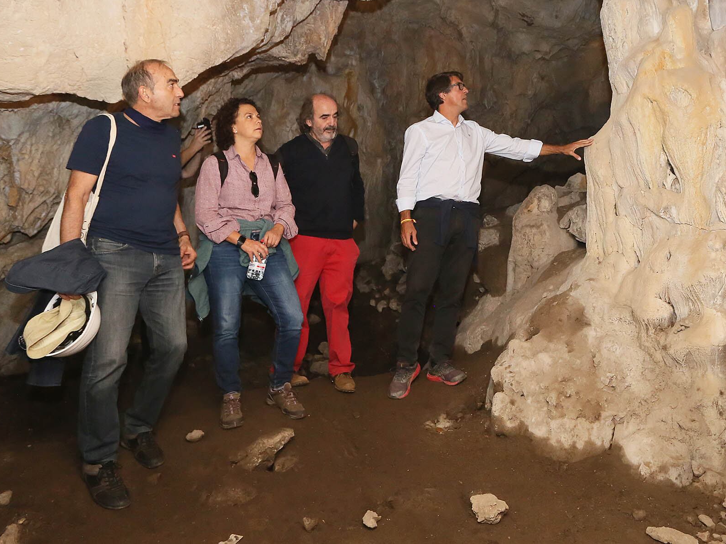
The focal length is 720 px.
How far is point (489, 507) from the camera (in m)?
3.723
